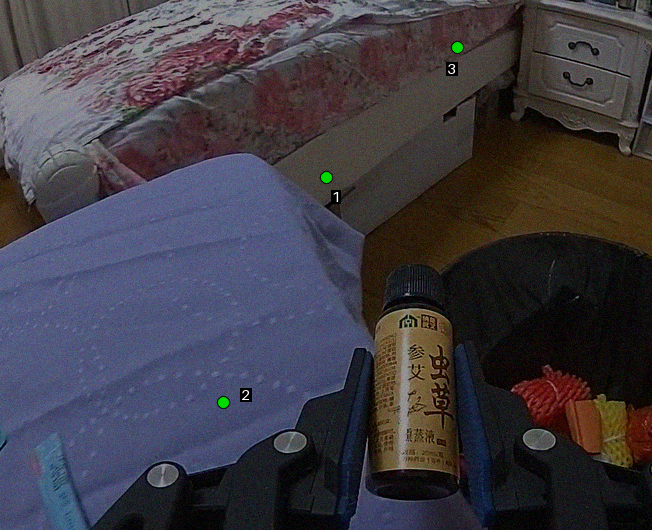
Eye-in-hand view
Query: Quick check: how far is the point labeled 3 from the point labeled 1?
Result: About 59.4 centimeters, straight-line.
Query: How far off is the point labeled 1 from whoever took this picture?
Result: Depth: 89.0 centimeters.
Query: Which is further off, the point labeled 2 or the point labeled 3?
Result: It would be the point labeled 3.
